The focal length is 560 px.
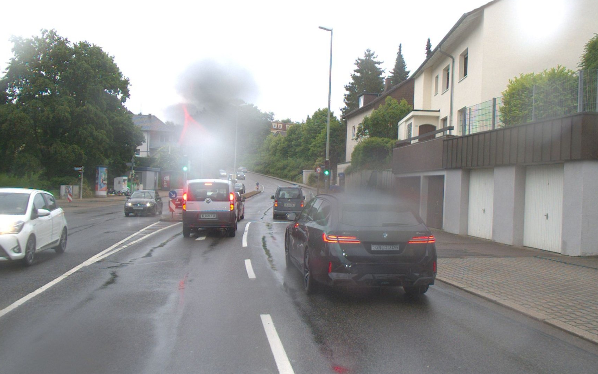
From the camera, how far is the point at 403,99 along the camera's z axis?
154ft

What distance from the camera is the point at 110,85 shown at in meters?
69.8

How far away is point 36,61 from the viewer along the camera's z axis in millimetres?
58015

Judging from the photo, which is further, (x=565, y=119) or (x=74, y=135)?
(x=74, y=135)

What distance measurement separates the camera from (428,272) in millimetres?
7597

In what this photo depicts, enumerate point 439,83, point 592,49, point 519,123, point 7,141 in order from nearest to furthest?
1. point 592,49
2. point 519,123
3. point 439,83
4. point 7,141

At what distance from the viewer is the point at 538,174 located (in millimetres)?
16483

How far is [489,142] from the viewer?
59.8ft

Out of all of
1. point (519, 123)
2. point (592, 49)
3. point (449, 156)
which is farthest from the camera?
point (449, 156)

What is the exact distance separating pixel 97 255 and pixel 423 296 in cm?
829

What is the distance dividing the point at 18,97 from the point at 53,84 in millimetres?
7904

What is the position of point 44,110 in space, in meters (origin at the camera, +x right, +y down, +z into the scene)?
(-26.03, -7.48, 57.54)

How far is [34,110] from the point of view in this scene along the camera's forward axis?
184ft

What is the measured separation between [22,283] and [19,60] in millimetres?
55975

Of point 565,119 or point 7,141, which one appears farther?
point 7,141

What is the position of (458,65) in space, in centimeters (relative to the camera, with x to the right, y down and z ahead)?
(830, -602, 2924)

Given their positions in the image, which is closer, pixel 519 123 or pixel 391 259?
pixel 391 259

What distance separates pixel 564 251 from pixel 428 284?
8712 millimetres

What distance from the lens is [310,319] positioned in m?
7.31

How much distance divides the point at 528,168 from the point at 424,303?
11.2m

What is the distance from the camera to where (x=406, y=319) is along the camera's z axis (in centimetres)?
731

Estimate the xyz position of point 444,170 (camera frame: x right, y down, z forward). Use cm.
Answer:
(583, -62, 2243)

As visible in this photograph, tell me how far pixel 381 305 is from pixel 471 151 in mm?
13460
